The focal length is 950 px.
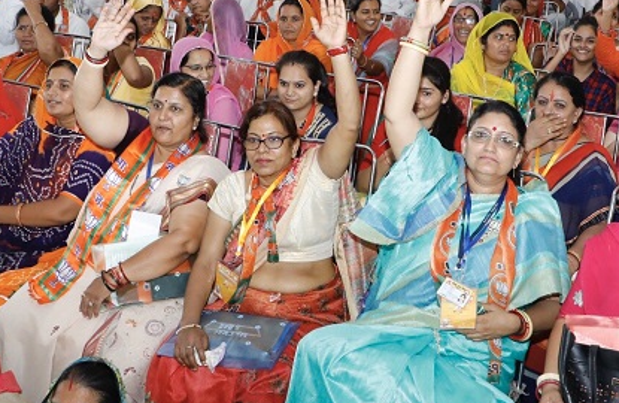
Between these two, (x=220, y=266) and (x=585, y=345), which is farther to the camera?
(x=220, y=266)

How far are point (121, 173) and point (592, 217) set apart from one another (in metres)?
1.74

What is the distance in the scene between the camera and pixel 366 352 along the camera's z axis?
2626mm

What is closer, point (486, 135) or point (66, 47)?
point (486, 135)

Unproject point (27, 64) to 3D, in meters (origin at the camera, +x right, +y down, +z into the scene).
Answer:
(-1.52, -0.74, 5.21)

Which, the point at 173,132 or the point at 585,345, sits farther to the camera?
the point at 173,132

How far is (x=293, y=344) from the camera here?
3026 mm

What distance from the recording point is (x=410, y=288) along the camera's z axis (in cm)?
284

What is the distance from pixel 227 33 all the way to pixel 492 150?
129 inches

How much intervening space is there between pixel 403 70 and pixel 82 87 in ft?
4.18

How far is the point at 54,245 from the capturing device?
370 centimetres

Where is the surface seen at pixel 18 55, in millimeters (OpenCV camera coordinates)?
(-1604, -807, 5324)

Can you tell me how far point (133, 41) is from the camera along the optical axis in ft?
17.3

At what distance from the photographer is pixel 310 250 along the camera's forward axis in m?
3.13

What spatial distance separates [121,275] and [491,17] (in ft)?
7.93

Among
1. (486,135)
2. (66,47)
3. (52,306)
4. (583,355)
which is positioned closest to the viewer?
(583,355)

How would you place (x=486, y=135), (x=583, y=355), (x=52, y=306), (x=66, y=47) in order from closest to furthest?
1. (x=583, y=355)
2. (x=486, y=135)
3. (x=52, y=306)
4. (x=66, y=47)

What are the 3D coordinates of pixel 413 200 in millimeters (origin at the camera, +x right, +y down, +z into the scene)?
(306, -3, 2783)

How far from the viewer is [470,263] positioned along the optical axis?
277 centimetres

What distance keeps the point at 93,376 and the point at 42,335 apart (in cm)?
99

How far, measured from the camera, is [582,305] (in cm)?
259

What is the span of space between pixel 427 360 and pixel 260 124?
0.97m

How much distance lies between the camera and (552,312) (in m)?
2.82
